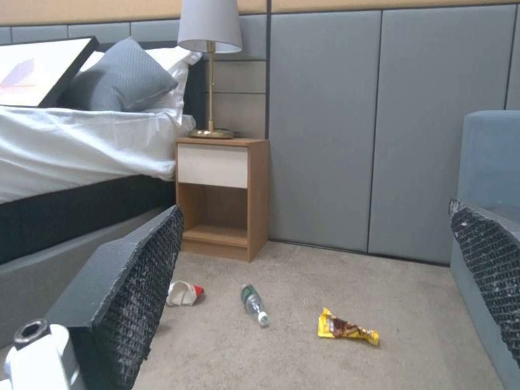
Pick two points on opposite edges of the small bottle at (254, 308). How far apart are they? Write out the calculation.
Actual size ≈ 14.3 cm
Opposite edges: (244, 287), (264, 327)
Apparent size = √((264 − 244)² + (327 − 287)²) = 45 px
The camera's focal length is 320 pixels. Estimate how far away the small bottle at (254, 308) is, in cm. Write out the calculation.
Distance = focal length × actual size / apparent size = 320 × 14.3 / 45 = 101.7 cm
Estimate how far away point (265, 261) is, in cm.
149.5
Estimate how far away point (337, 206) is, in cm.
162.0
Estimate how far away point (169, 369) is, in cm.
86.3
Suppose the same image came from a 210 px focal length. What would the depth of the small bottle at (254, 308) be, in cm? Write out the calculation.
Distance = focal length × actual size / apparent size = 210 × 14.3 / 45 = 66.7 cm
